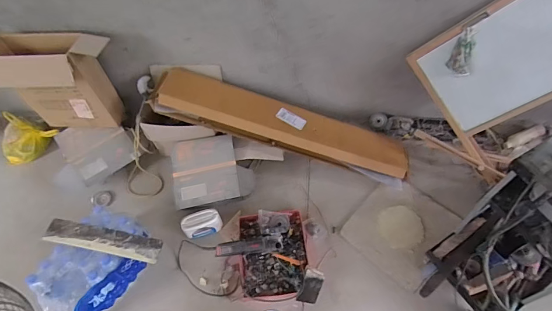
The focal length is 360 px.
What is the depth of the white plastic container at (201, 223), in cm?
150.2
